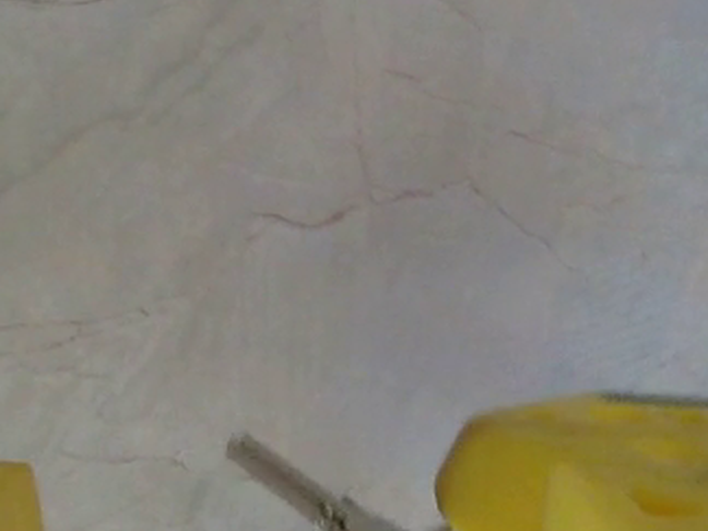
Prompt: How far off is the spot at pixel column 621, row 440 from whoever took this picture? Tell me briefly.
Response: From the lens, the spot at pixel column 621, row 440 is about 13.3 centimeters away.

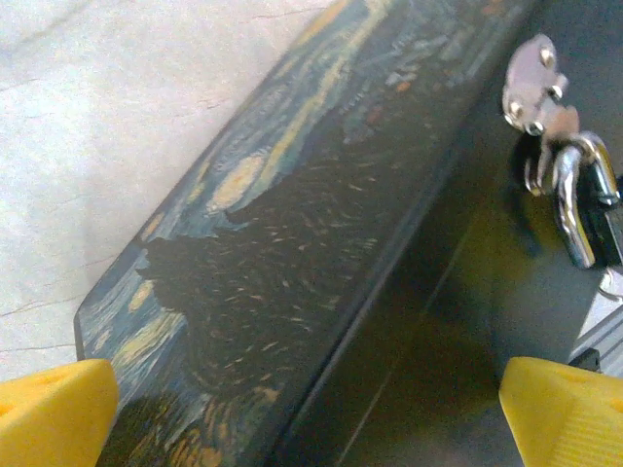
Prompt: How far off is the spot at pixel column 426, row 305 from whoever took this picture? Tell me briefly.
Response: From the lens, the spot at pixel column 426, row 305 is about 7.4 centimeters away.

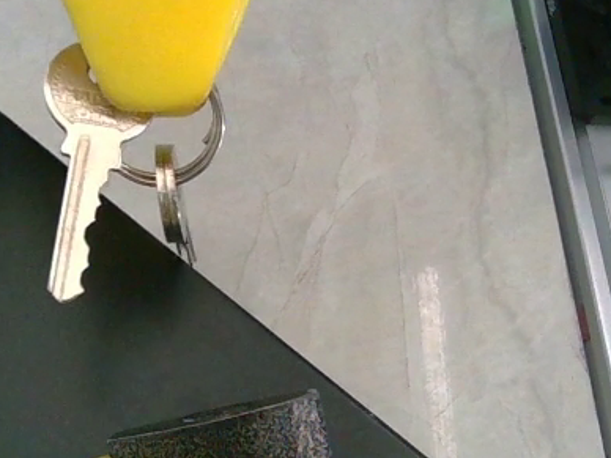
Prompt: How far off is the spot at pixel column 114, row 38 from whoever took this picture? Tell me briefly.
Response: From the lens, the spot at pixel column 114, row 38 is about 8.1 centimeters away.

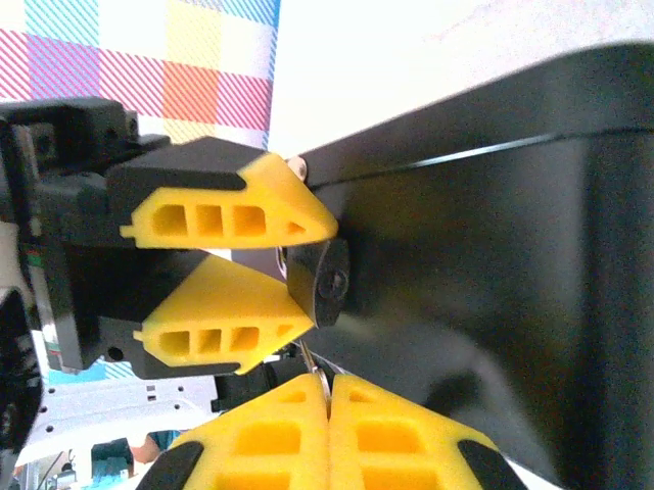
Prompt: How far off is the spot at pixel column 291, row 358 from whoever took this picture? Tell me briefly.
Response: From the lens, the spot at pixel column 291, row 358 is about 53.1 centimeters away.

